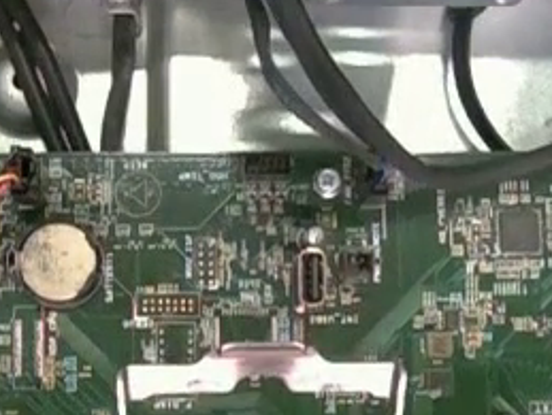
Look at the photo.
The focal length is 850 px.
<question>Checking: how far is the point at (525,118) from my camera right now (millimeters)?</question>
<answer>Somewhere near 252 mm.</answer>
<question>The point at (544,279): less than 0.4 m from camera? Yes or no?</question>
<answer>Yes.</answer>
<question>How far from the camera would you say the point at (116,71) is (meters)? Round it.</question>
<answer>Around 0.25 m.</answer>
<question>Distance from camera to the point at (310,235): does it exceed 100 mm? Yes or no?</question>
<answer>Yes.</answer>
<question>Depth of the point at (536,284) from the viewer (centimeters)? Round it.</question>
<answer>23 cm, roughly.</answer>
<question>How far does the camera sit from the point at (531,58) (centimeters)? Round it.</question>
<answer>26 cm from the camera.</answer>
